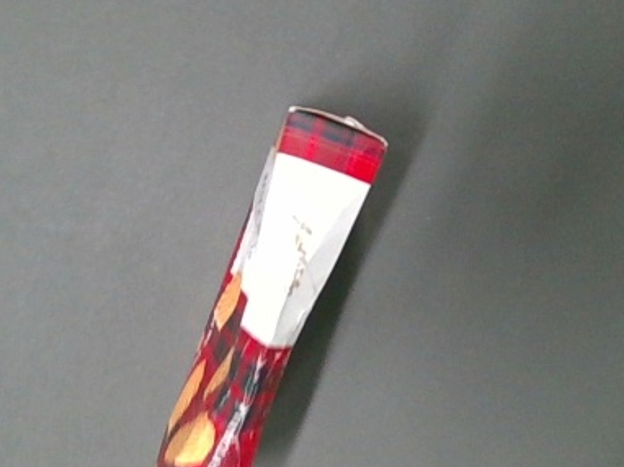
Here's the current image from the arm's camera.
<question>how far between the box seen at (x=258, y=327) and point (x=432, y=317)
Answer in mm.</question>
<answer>Approximately 146 millimetres.</answer>
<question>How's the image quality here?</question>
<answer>Dim and a bit blurry</answer>
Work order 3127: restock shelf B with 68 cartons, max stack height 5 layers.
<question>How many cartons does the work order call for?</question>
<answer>68 cartons</answer>
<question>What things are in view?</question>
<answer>One long red plaid box with a white patch and almond pictures, on a plain gray surface.</answer>
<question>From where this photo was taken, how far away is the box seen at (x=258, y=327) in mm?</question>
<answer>Approximately 248 millimetres.</answer>
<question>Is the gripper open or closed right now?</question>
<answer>Can't tell, no gripper fingers are visible in the photo.</answer>
